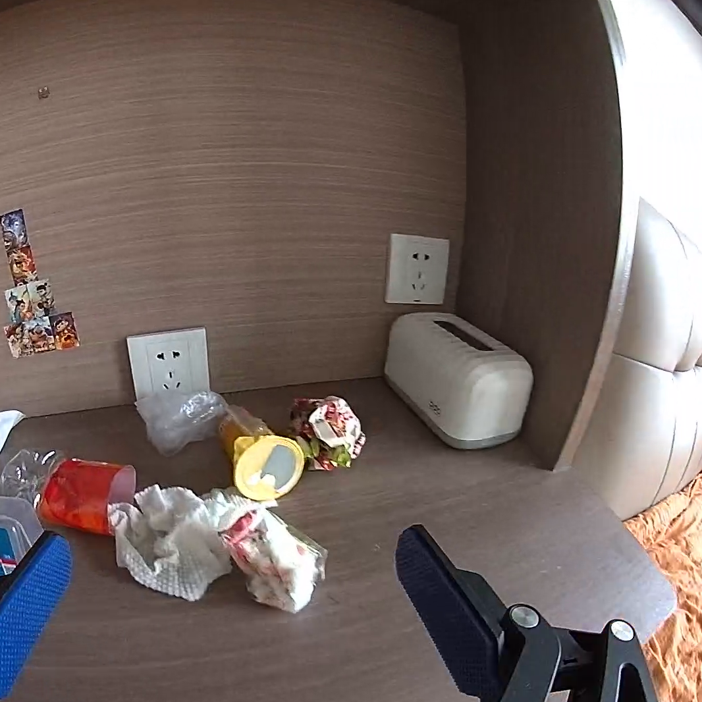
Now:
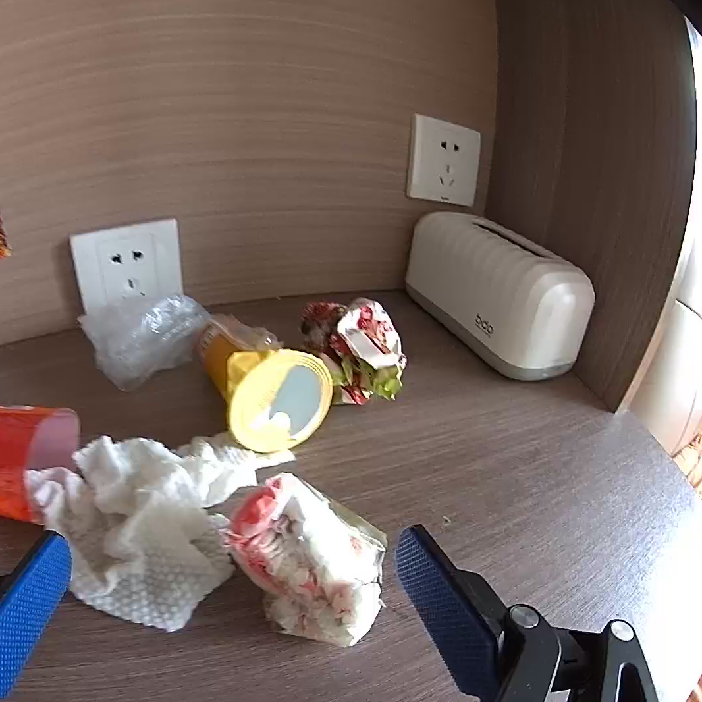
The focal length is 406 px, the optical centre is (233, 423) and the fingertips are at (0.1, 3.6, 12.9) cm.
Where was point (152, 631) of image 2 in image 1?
[179, 600]
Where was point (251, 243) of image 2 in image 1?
[260, 346]
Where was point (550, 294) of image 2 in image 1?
[482, 381]
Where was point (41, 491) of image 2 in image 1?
[113, 516]
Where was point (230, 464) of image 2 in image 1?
[234, 505]
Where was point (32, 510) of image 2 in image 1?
[108, 527]
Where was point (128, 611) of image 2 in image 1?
[165, 587]
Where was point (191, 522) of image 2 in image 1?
[209, 538]
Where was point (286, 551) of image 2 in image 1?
[258, 548]
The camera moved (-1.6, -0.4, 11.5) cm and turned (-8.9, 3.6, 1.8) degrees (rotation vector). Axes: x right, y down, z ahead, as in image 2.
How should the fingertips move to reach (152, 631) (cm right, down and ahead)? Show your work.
Match in image 1: (179, 600)
Lens distortion: large, but it mostly cancels out here
With the camera's turn undone = (179, 600) rotated by (8.9, -3.6, -1.8) degrees = (161, 532)
Parallax in y = 532 − 631 = -99 px
Pixels from centre = 532 − 423 = 109 px
Depth = (focal length × move down − pixels from centre × move ahead) ÷ parallax = (406 × (-0.4) − 109 × 11.5) ÷ (-99) = (-162.4 − 1253.5) ÷ (-99) = -1415.9 ÷ (-99) = 14.3 cm
Right of the camera ≈ -3.2 cm
Down from the camera ≈ 8.3 cm
Offset = (right, down, depth) − fingertips = (-3.2, 8.3, 14.3) − (0.1, 3.6, 12.9) = (-3.3, 4.7, 1.4) cm
Between the fingers? no
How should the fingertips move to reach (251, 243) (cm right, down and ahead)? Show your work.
Match in image 1: (260, 346)
Lens distortion: too large to triangulate
Depth by eye ≈ 31.9 cm
Right of the camera ≈ 1.5 cm
Down from the camera ≈ -15.2 cm
Offset = (right, down, depth) − fingertips = (1.5, -15.2, 31.9) − (0.1, 3.6, 12.9) = (1.4, -18.8, 19.0) cm
Between the fingers? no
